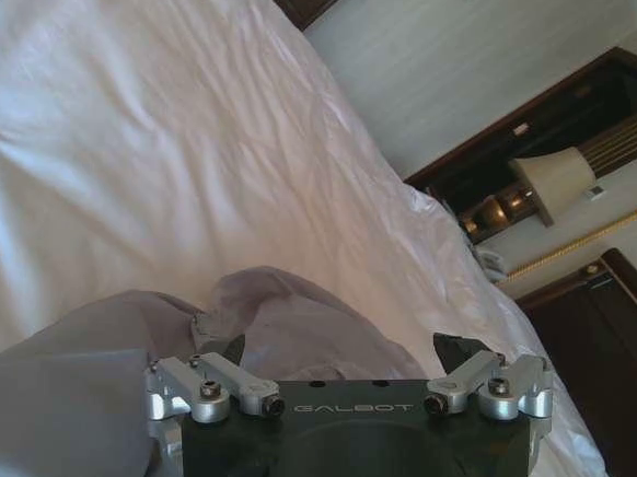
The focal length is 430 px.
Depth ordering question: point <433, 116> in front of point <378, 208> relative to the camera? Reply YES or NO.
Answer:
NO
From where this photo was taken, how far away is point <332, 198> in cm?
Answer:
78 cm
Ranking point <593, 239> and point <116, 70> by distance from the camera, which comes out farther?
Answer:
Point <593, 239>
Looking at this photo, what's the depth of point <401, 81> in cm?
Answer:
338 cm
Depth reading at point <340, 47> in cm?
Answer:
323 cm
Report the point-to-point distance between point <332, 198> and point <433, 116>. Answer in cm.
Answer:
307 cm
